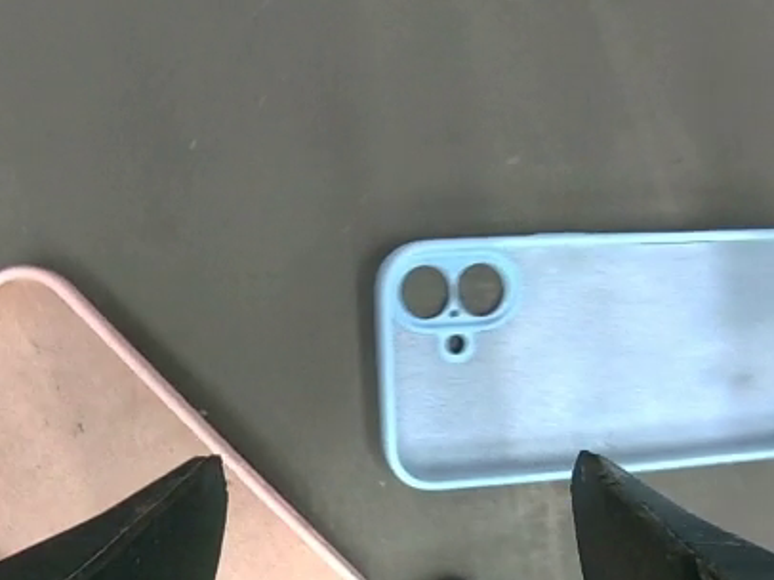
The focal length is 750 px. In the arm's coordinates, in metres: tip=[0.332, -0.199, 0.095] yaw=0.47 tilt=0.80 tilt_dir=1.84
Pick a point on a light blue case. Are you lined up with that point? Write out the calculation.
Light blue case: pixel (668, 350)
Where the gripper would land if it went straight down: (343, 416)
Offset right in the picture: about 0.107 m
Offset up in the picture: about 0.019 m
Picture right, in the arm's axes = (cos(yaw), sin(yaw)) = (cos(0.47), sin(0.47)) = (0.892, 0.453)
Picture up, in the arm's axes = (-sin(yaw), cos(yaw)) = (-0.453, 0.892)
Move = offset right * picture right + offset up * picture up = 0.107 * (0.892, 0.453) + 0.019 * (-0.453, 0.892) = (0.087, 0.065) m
Goal = tip + move = (0.332, -0.199) + (0.087, 0.065) = (0.419, -0.134) m
Length of the move = sqrt(0.087^2 + 0.065^2) = 0.109 m
Lined up (within 0.02 m)? 0.109 >= 0.02, so no
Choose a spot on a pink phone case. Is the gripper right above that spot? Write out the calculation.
Pink phone case: pixel (20, 420)
Where the gripper would land if it went straight down: (343, 416)
Offset right in the picture: about -0.092 m
Offset up in the picture: about 0.002 m
Picture right, in the arm's axes = (cos(yaw), sin(yaw)) = (cos(0.47), sin(0.47)) = (0.892, 0.453)
Picture up, in the arm's axes = (-sin(yaw), cos(yaw)) = (-0.453, 0.892)
Move = offset right * picture right + offset up * picture up = -0.092 * (0.892, 0.453) + 0.002 * (-0.453, 0.892) = (-0.083, -0.040) m
Goal = tip + move = (0.332, -0.199) + (-0.083, -0.040) = (0.249, -0.239) m
Length of the move = sqrt((-0.083)^2 + (-0.040)^2) = 0.092 m
Lined up (within 0.02 m)? 0.092 >= 0.02, so no
